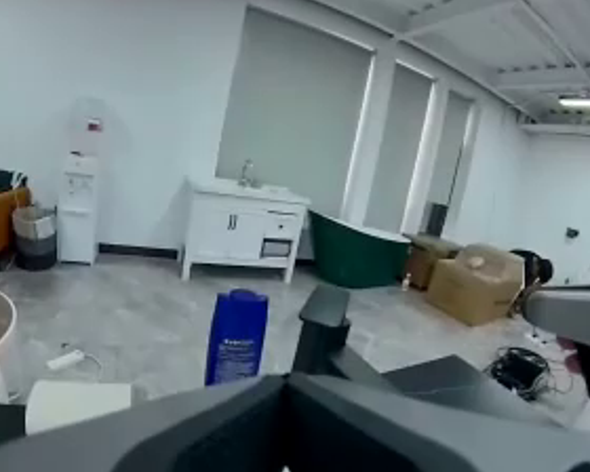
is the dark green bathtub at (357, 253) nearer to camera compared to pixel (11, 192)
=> no
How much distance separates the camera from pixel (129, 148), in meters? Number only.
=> 2.48
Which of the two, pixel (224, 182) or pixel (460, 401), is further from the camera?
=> pixel (224, 182)
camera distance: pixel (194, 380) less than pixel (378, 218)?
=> yes
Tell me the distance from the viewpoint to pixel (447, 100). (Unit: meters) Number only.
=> 3.92
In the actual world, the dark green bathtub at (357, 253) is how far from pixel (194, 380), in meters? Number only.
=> 1.96
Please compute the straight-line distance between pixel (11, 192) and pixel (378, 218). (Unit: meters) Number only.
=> 3.80
